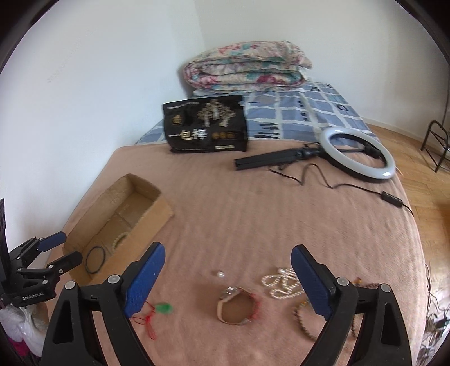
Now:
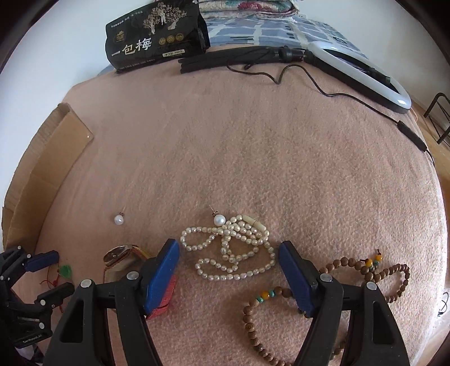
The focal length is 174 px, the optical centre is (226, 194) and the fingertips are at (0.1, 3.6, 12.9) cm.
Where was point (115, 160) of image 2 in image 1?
[204, 236]
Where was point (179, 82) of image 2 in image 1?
[236, 179]
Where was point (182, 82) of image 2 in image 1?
[239, 179]
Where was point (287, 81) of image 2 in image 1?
[308, 181]
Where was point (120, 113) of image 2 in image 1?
[194, 197]
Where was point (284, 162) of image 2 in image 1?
[308, 240]
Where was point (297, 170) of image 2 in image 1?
[315, 244]
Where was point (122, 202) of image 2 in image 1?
[220, 264]
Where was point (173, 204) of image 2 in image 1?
[255, 265]
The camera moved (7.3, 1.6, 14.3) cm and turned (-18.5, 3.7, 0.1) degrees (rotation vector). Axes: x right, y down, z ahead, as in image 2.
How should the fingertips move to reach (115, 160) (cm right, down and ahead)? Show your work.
In image 1: (204, 236)
Lens distortion: too large to triangulate
Depth ~ 17.1 cm
Right of the camera ~ -13.1 cm
Down from the camera ~ -4.0 cm
From the fingertips = (right, down, depth) - fingertips = (-13.1, -4.0, 17.1) - (0.1, 3.6, 12.9) = (-13.2, -7.6, 4.2) cm
Between the fingers? no
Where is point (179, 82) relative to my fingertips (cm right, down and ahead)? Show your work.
In image 1: (236, 179)
Lens distortion: too large to triangulate
Depth ~ 22.2 cm
Right of the camera ~ -7.3 cm
Down from the camera ~ -17.4 cm
From the fingertips = (right, down, depth) - fingertips = (-7.3, -17.4, 22.2) - (0.1, 3.6, 12.9) = (-7.4, -21.0, 9.3) cm
Between the fingers? no
